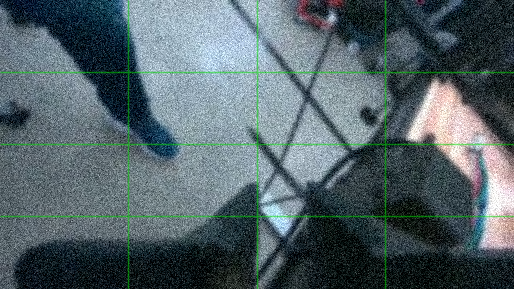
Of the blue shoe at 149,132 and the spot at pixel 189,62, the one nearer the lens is the blue shoe at 149,132.
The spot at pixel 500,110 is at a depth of 17.9 cm.
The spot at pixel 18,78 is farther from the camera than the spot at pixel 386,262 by 70.5 cm.
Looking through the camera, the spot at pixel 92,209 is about 71.0 cm away.
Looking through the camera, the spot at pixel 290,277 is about 11.7 cm away.
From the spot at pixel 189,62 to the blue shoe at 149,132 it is 45.7 cm.
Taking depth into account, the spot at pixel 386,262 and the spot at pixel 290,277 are 7.5 cm apart.
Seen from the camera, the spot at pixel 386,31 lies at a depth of 185.2 cm.
